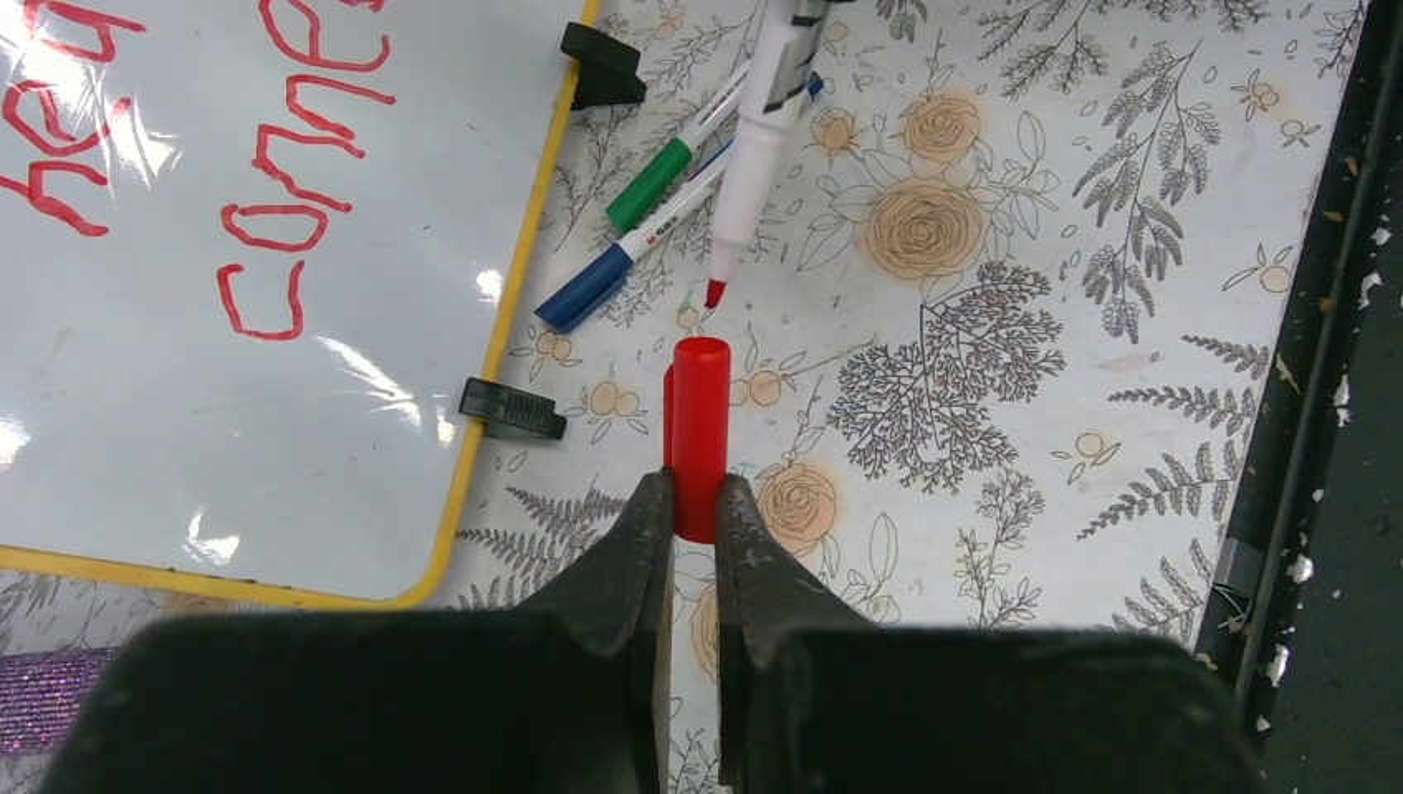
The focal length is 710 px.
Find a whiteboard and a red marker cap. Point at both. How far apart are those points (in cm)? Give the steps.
Whiteboard: at (260, 227), depth ≈ 22.7 cm
Red marker cap: at (699, 373), depth ≈ 13.2 cm
Difference across the image ≈ 15.1 cm
Depth difference = 22.7 - 13.2 = 9.5 cm
Total distance = √(difference across the image² + depth difference²) = √(15.1² + 9.5²) = 17.8 cm
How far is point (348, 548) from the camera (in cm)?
22.7
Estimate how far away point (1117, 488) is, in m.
0.204
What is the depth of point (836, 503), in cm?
22.8
